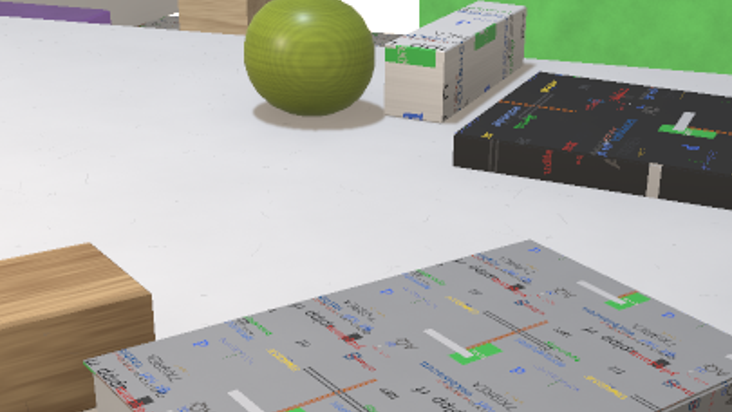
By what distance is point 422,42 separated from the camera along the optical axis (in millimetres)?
658

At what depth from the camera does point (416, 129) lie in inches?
25.27

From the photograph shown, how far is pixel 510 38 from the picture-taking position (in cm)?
75.8

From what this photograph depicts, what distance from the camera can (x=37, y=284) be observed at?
1.154 ft

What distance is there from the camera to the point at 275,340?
0.349 metres

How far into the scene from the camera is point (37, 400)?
33.8 cm

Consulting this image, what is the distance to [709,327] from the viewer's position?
1.169ft

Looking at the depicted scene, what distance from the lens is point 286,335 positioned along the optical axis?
35.2cm
